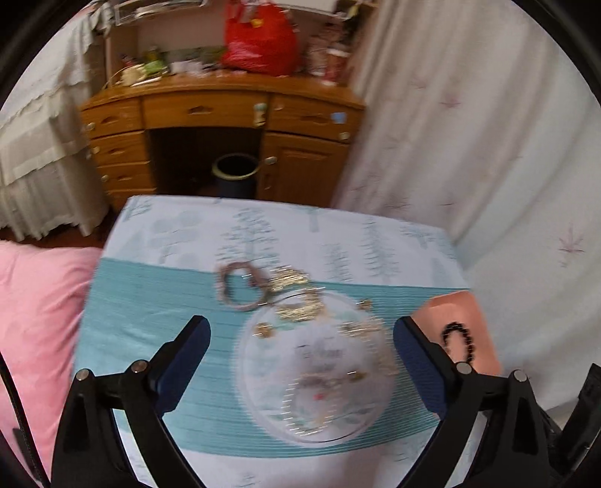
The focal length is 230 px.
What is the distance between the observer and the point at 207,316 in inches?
10.32

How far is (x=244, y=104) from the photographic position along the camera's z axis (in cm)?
67.2

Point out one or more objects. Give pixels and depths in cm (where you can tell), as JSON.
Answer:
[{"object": "pink pillow", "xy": [33, 319]}, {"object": "tray", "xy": [457, 309], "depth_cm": 33.8}, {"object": "teal mat", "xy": [150, 319], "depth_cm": 24.0}, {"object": "wooden desk", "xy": [210, 113], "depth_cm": 67.6}, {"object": "plate", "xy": [262, 383], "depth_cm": 23.1}, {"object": "curtain", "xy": [470, 131], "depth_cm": 37.1}]

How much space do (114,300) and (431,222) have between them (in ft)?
2.292

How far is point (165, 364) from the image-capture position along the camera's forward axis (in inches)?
2.72

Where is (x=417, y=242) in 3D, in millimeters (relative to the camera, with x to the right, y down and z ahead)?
(233, -24, 416)

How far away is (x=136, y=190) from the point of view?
0.899m

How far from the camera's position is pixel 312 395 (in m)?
0.233

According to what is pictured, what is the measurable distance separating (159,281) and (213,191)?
115.1cm

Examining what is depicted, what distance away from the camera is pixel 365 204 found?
0.765m

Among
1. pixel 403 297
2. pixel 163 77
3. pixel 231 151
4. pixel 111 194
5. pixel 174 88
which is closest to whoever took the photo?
pixel 403 297

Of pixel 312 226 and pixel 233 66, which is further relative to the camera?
pixel 233 66

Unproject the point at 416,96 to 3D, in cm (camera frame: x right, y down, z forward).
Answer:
(32.4, -44.0, 47.2)

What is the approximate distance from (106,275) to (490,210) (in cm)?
71.5

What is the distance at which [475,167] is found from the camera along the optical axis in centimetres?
37.3

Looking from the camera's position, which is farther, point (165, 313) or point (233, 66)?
point (233, 66)

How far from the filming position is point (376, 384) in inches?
9.90

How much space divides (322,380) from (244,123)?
0.829m
